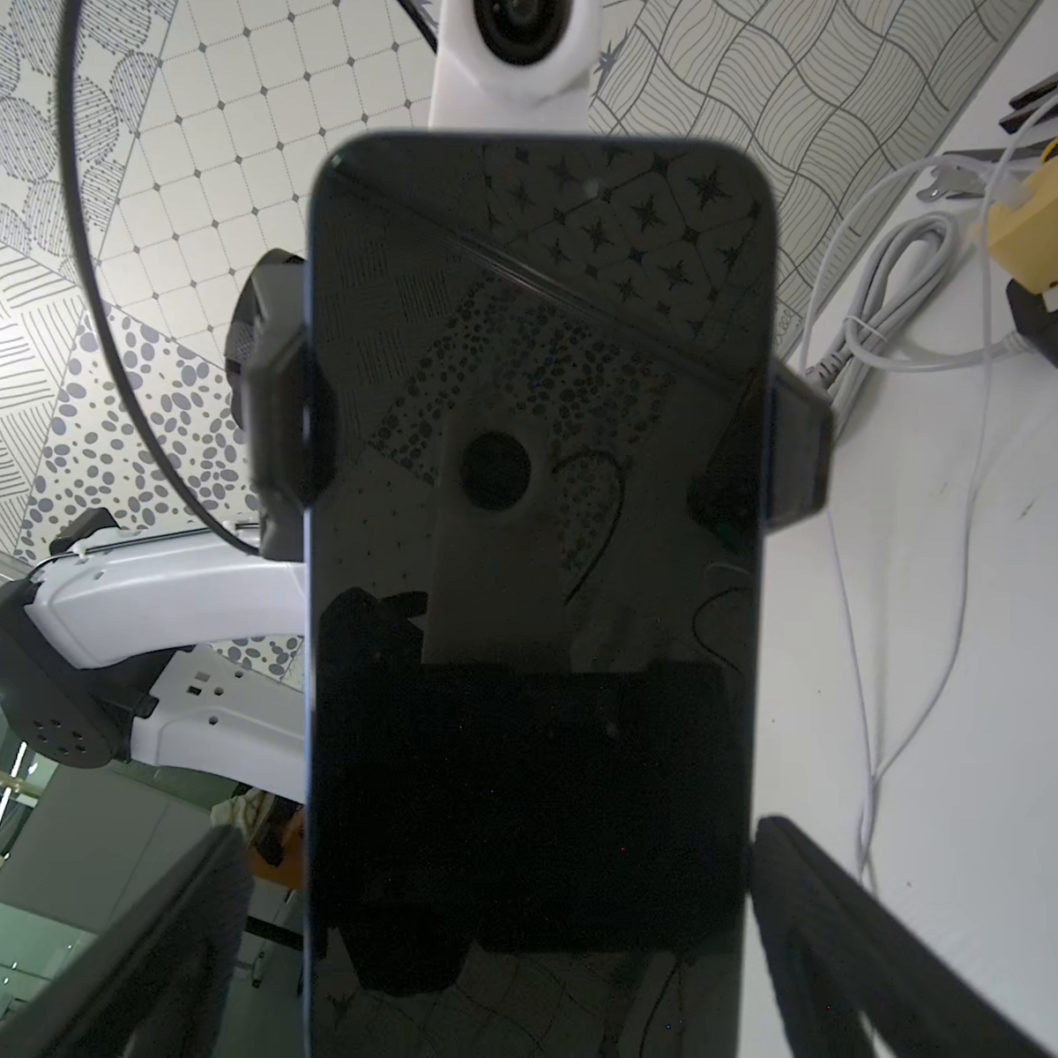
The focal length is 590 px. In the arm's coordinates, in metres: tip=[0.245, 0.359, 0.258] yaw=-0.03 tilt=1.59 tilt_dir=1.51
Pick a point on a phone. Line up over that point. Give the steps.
Phone: pixel (545, 376)
Where the gripper would land: (496, 855)
Error right in the image: about 0.060 m
Error up in the image: about 0.024 m
Image right, in the arm's axes = (cos(yaw), sin(yaw)) = (cos(-0.03), sin(-0.03)) = (1.000, -0.030)
Image up, in the arm's axes = (-sin(yaw), cos(yaw)) = (0.030, 1.000)
Move = error right * image right + error up * image up = 0.060 * (1.000, -0.030) + 0.024 * (0.030, 1.000) = (0.061, 0.022) m
New position = tip + move = (0.245, 0.359) + (0.061, 0.022) = (0.306, 0.381) m
Distance to move = sqrt(0.061^2 + 0.022^2) = 0.065 m
Lined up before the move (within 0.02 m)? 0.065 >= 0.02, so no
